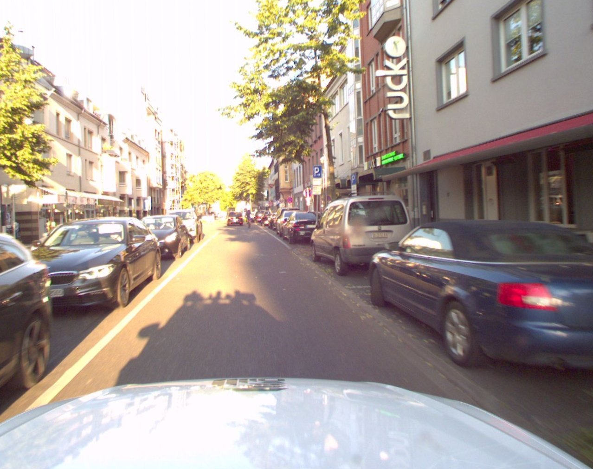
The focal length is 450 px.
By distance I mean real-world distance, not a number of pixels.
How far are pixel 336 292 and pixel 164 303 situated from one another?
3103 millimetres

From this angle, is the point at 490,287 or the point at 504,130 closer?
the point at 490,287

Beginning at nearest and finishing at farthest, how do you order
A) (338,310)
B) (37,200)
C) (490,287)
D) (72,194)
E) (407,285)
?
(490,287) → (407,285) → (338,310) → (37,200) → (72,194)

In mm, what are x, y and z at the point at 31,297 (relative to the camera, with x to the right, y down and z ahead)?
(-2389, 562, 3835)

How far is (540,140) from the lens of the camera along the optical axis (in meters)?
7.54

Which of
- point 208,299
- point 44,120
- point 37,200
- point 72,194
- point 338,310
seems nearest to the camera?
point 338,310

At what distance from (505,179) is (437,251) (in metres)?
7.72

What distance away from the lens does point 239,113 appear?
15882 mm

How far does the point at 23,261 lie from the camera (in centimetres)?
419

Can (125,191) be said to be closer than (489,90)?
No

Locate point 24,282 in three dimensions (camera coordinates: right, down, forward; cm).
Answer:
(-236, 41, 367)

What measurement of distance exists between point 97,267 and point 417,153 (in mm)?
13793

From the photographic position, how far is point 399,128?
19194mm

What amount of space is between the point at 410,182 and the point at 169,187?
63377mm

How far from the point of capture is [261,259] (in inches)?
547

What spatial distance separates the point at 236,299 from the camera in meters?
7.70

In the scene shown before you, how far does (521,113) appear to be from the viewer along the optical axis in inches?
442

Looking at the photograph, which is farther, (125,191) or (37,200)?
(125,191)

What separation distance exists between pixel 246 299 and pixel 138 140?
57.0m

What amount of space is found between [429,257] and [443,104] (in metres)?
11.5

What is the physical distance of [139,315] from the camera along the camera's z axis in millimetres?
6547

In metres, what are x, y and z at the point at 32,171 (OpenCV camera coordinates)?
(-10.81, -2.52, 17.14)

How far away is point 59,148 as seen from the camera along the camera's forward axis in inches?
1214
